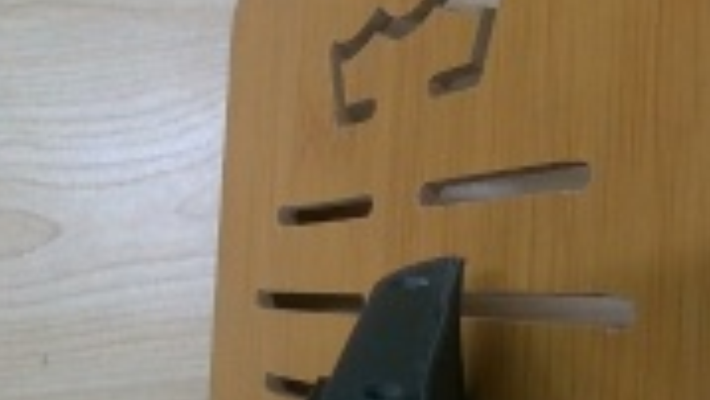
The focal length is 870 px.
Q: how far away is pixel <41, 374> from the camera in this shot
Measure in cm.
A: 20.4 centimeters
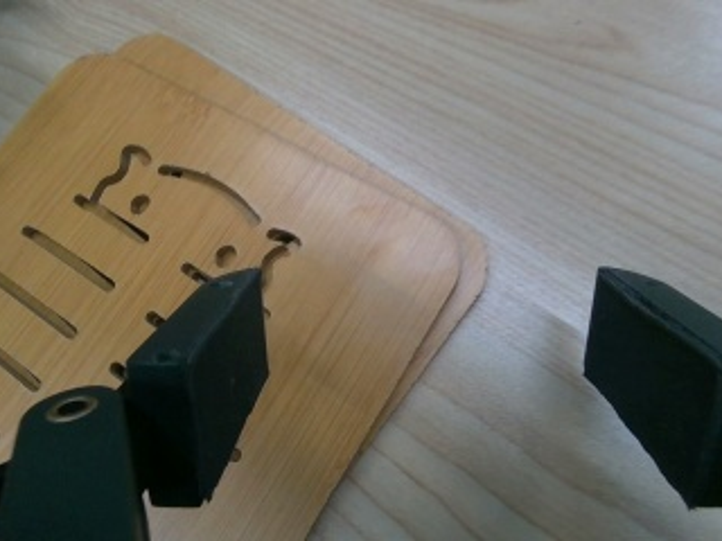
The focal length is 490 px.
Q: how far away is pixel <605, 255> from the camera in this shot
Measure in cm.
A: 11.9 centimeters
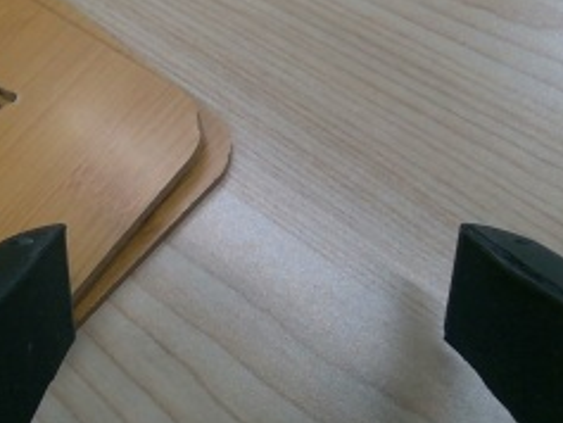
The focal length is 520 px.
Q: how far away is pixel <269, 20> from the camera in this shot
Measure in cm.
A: 14.7 centimeters
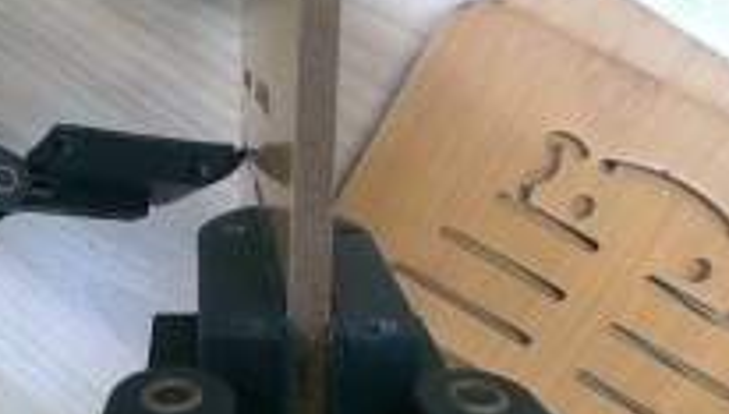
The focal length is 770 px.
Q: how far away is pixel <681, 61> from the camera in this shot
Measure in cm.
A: 20.5 centimeters
